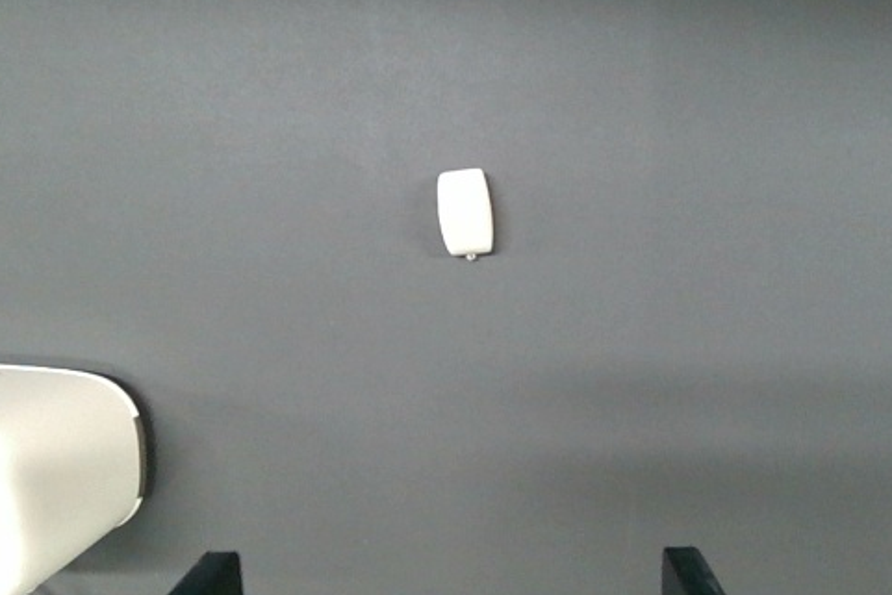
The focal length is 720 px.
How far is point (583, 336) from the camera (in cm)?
57.0
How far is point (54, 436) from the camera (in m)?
0.49
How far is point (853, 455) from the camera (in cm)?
57.8
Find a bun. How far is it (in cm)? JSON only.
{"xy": [466, 215], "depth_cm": 53.2}
